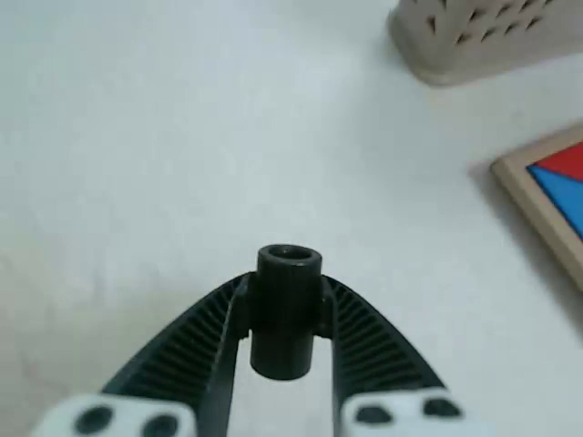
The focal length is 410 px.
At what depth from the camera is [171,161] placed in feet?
0.750

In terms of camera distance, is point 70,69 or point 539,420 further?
point 70,69

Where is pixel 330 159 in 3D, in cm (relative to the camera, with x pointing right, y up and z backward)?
(1.8, 3.4, -23.5)

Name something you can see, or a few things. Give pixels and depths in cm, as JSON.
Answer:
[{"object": "black sleeve", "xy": [284, 319], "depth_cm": 11.8}, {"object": "wooden-framed board", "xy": [547, 187], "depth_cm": 21.4}, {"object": "beige perforated block", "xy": [483, 37], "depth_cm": 22.8}]

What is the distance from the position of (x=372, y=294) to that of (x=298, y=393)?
5.9 centimetres

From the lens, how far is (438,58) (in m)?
0.239

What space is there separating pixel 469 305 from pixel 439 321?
18 mm

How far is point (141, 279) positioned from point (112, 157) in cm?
7.4

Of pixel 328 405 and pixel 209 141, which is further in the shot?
pixel 209 141

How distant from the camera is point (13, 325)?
0.626 ft

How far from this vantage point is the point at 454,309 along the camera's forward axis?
204 mm

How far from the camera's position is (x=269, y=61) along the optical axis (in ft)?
0.848

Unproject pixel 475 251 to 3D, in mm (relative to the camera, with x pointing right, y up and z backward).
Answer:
(93, -17, -217)

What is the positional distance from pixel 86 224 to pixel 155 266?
1.71 inches

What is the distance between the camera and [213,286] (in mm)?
203

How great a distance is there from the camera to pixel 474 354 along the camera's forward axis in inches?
7.72

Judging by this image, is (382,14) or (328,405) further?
(382,14)

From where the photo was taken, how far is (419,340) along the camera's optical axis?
0.648 feet
